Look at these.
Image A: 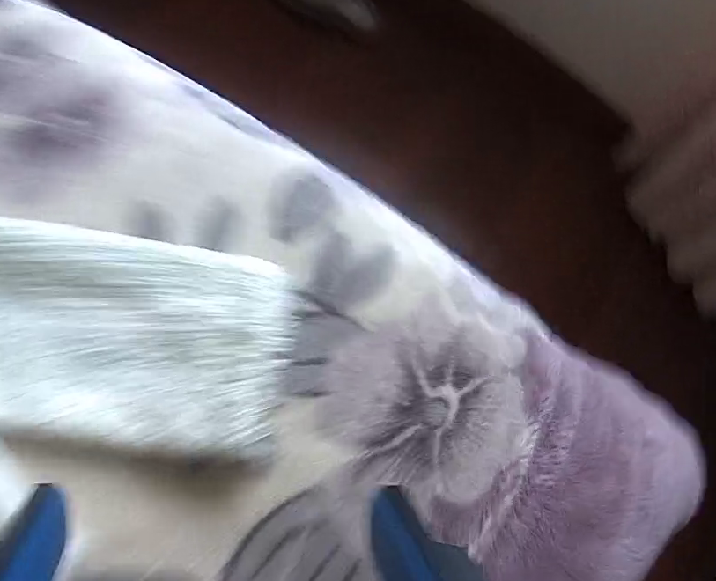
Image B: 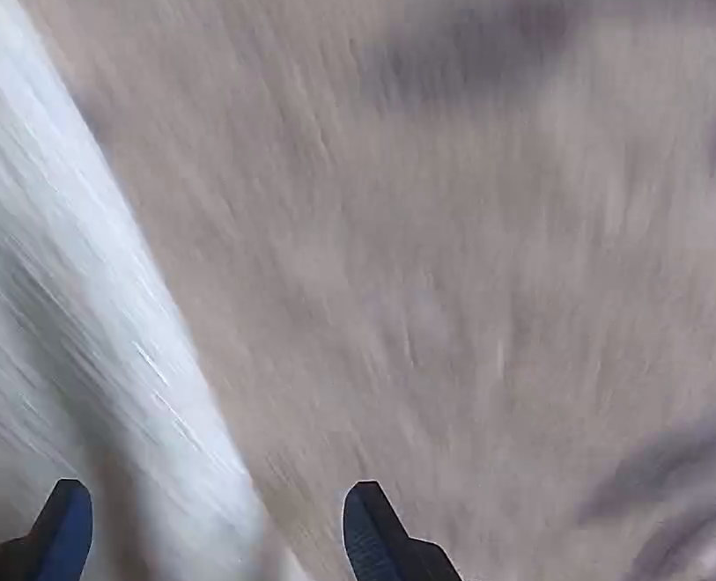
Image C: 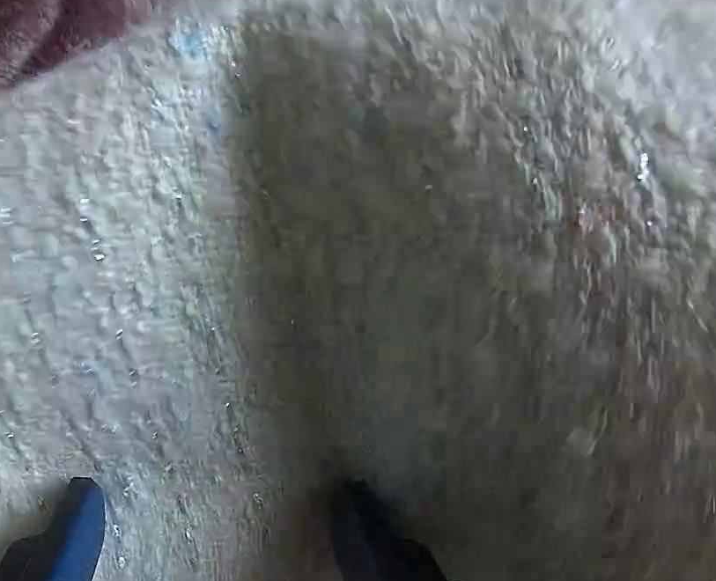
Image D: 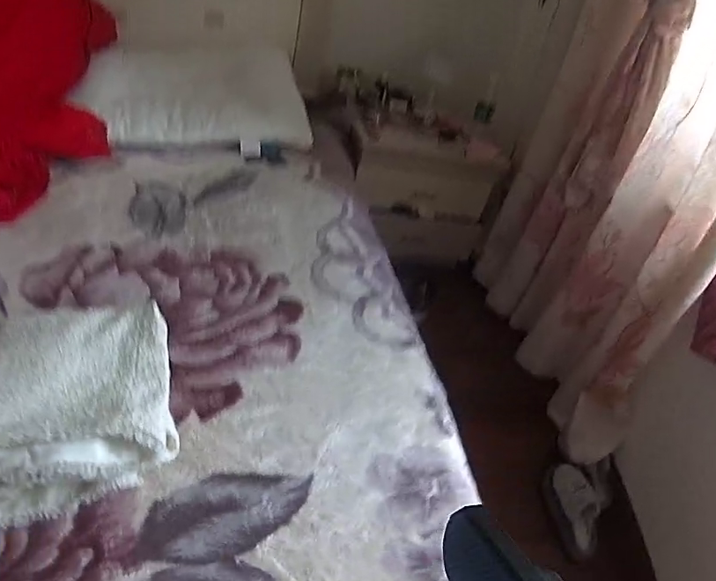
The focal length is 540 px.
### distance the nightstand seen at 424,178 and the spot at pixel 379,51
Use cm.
38.7 cm.

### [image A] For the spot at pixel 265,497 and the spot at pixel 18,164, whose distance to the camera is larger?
The spot at pixel 18,164.

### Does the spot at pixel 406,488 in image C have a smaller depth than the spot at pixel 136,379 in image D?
Yes.

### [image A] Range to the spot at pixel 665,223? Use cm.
89.4 cm.

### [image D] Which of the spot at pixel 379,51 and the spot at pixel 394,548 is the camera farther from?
The spot at pixel 379,51.

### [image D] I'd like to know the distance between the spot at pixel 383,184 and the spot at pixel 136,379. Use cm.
99.0 cm.

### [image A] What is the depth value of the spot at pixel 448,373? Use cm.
25.4 cm.

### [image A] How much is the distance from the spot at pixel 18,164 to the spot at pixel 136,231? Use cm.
9.2 cm.

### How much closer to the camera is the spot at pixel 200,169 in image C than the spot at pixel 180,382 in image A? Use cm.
8.5 cm.

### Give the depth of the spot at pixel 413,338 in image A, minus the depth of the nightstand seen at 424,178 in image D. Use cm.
-114.1 cm.

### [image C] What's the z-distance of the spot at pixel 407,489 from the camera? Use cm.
12.4 cm.

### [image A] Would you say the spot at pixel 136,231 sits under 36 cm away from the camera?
Yes.

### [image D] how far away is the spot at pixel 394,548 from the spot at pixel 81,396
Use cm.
36.6 cm.

